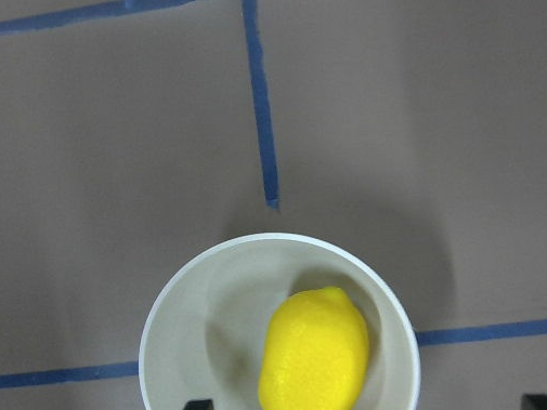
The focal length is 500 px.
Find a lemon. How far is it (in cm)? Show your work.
Pixel: (316, 340)
Edge pixels: (263, 358), (364, 373)
Apparent size = √((364 - 263)² + (373 - 358)²) = 102 px
Physical size ≈ 6.0 cm
Depth = focal length · physical size / apparent size = 500 · 6.0 / 102 = 29.4 cm
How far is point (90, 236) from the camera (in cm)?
34.0
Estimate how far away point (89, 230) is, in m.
0.340
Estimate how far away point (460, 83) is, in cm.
30.8
